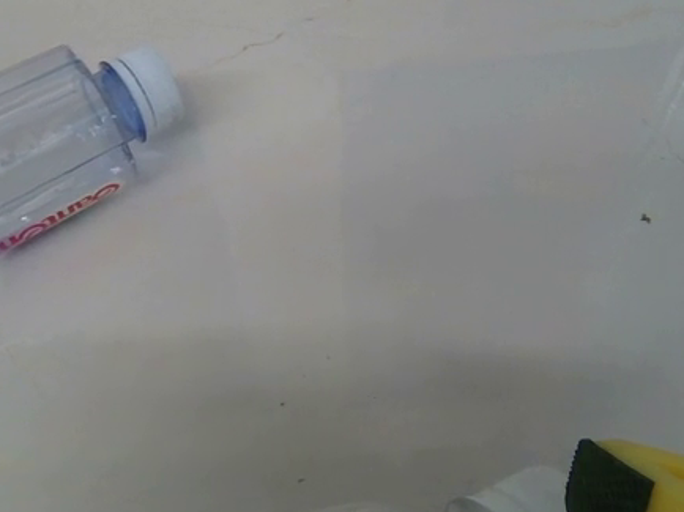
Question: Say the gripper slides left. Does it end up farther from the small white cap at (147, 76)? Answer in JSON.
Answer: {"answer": false}

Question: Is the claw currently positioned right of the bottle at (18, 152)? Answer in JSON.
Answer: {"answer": true}

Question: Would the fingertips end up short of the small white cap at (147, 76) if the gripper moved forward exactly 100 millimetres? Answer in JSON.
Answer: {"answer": true}

